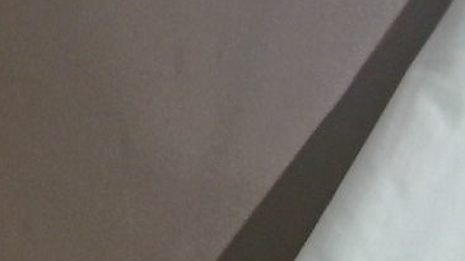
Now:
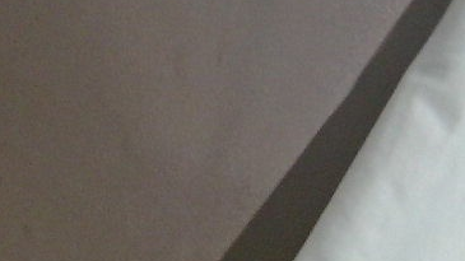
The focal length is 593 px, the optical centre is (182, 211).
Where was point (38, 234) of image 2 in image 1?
[38, 232]
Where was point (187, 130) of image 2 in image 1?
[187, 127]
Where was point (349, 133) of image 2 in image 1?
[350, 129]
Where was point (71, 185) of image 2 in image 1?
[71, 182]
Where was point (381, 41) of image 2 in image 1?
[382, 37]
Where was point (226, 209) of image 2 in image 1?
[226, 206]
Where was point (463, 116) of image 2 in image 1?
[464, 112]
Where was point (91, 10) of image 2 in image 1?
[90, 8]
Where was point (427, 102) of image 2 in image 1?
[430, 99]
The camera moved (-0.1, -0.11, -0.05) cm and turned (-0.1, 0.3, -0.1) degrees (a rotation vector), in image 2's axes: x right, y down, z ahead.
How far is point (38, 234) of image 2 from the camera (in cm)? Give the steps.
Match in image 1: (38, 232)
Lens distortion: small
Corrected for the turn = (38, 232) rotated by (0.1, -0.3, 0.1) degrees = (35, 231)
Disparity in x = 35 - 38 = -3 px, too small to triangulate
Depth ≈ 17.8 cm
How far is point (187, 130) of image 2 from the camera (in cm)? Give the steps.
Match in image 1: (187, 127)
Lens distortion: small
Corrected for the turn = (187, 127) rotated by (0.1, -0.3, 0.1) degrees = (184, 126)
Disparity in y = 126 - 130 = -4 px, too small to triangulate
Depth ≈ 18.4 cm
